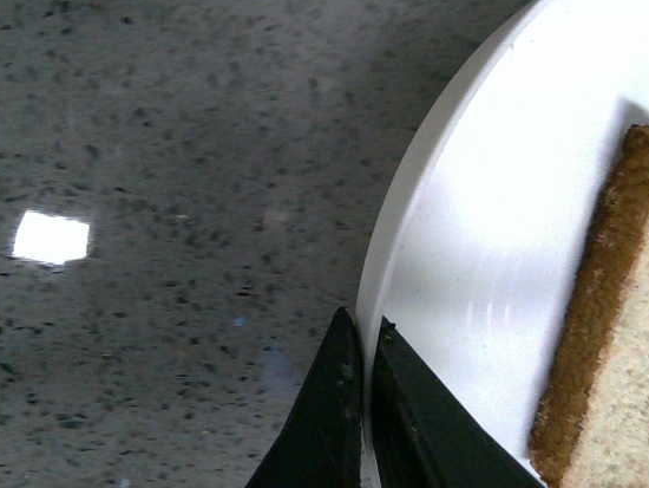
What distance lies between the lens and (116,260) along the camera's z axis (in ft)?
0.335

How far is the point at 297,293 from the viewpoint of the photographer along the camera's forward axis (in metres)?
0.119

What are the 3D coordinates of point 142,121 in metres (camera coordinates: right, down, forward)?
(-0.039, -0.026, 0.099)

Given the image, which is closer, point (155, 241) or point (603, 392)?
point (155, 241)

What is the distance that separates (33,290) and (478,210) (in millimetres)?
102

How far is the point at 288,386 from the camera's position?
0.405 feet

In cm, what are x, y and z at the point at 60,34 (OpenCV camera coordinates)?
(-5.2, -4.1, 9.0)

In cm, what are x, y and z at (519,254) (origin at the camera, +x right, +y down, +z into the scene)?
(5.1, 0.3, 12.4)

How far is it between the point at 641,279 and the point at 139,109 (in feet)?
0.428

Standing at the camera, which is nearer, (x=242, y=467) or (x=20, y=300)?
(x=20, y=300)

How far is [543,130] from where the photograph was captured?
117 millimetres

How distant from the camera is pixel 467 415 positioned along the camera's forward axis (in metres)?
0.070

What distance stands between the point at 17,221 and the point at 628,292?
0.481 feet

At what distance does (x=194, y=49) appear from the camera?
10.0 cm

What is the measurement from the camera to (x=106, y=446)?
10.9cm

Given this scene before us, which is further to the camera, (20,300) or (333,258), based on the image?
(333,258)

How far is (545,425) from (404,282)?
70mm

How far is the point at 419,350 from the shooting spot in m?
0.114

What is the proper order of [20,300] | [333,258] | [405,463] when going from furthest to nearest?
[333,258]
[20,300]
[405,463]

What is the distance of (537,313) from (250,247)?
0.265 ft

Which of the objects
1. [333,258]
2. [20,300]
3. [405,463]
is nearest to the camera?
[405,463]

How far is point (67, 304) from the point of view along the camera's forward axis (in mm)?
100

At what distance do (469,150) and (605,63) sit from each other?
1.89 inches
